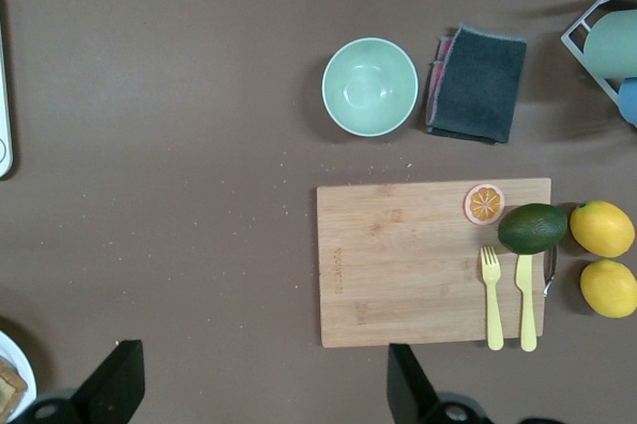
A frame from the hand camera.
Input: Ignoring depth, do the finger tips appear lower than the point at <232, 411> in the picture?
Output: No.
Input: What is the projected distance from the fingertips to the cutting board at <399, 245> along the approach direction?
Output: About 41.6 centimeters along the axis.
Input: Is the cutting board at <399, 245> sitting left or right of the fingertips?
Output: Right, I think.
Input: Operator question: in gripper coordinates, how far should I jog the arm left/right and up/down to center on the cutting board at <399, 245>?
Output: It's 16.0 centimeters right and 5.1 centimeters down in the gripper's frame.
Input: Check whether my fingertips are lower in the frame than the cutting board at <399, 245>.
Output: Yes.
